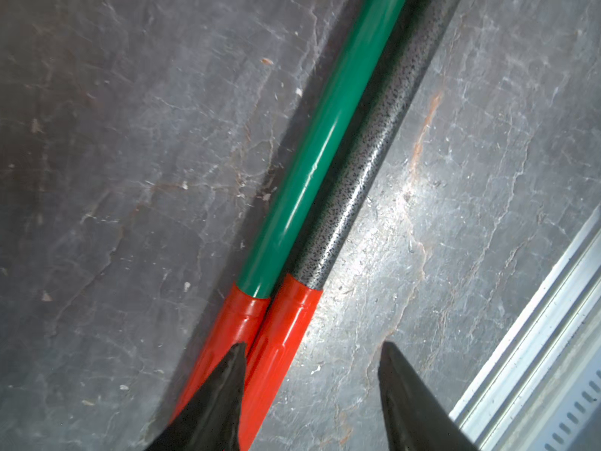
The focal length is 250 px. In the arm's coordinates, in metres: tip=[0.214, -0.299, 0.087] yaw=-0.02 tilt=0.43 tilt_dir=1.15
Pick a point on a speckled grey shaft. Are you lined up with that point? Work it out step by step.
Speckled grey shaft: pixel (427, 27)
Spot straight below the gripper: (295, 308)
Offset right in the image ≈ 0.072 m
Offset up in the image ≈ 0.144 m
Image right, in the arm's axes = (cos(yaw), sin(yaw)) = (cos(-0.02), sin(-0.02)) = (1.000, -0.020)
Image up, in the arm's axes = (-sin(yaw), cos(yaw)) = (0.020, 1.000)
Move = offset right × image right + offset up × image up = 0.072 × (1.000, -0.020) + 0.144 × (0.020, 1.000) = (0.075, 0.143) m
Goal = tip + move = (0.214, -0.299) + (0.075, 0.143) = (0.289, -0.156) m
Distance to move = √(0.075² + 0.143²) = 0.161 m
Lined up (within 0.02 m)? 0.161 ≥ 0.02, so no
